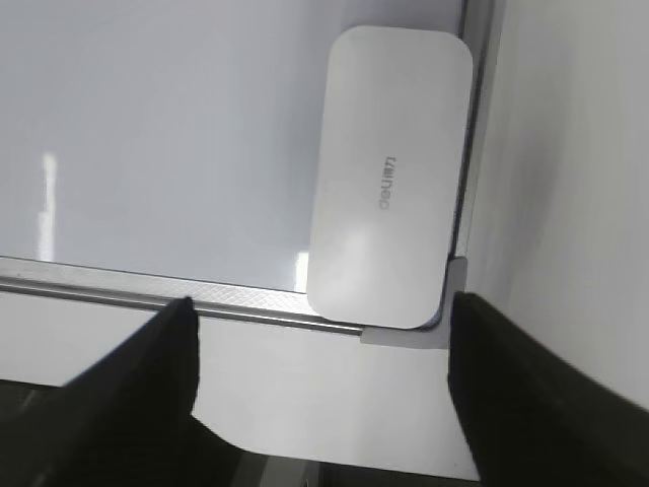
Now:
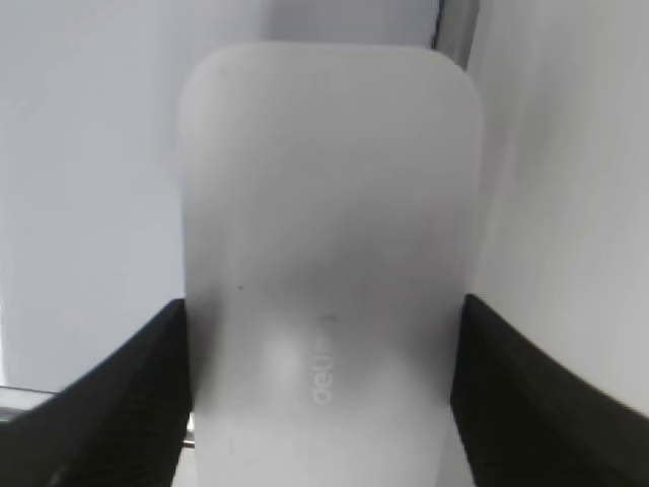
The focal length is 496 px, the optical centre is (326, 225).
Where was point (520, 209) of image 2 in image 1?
[556, 107]
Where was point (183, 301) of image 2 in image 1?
on the gripper
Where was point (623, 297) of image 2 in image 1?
out of view
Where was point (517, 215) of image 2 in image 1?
[554, 112]
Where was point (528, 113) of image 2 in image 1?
[558, 21]
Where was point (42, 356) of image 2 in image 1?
[146, 244]
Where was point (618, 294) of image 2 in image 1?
out of view
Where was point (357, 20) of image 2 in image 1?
out of view
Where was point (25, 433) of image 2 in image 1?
on the gripper
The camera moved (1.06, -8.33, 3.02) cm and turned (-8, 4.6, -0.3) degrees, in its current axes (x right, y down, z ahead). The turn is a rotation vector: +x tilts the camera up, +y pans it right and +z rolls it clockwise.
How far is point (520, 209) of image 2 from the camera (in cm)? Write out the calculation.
Same point in image 1: (556, 107)
Lens distortion: small
With the camera's turn undone = (556, 107) rotated by (8, -4.6, 0.3) degrees = (519, 37)
Disparity in y = 37 - 209 = -172 px
Pixels from centre = 37 - 225 = -188 px
Depth = (focal length × move down - pixels from centre × move ahead) / disparity = (496 × (-8.33) - (-188) × 3.02) / (-172) = (-4131.68 - (-567.76)) / (-172) = -3563.92 / (-172) = 20.7 cm
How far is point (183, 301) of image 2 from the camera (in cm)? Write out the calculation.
Same point in image 1: it moves with the camera, so can't triangulate
Depth by eye ≈ 11.3 cm
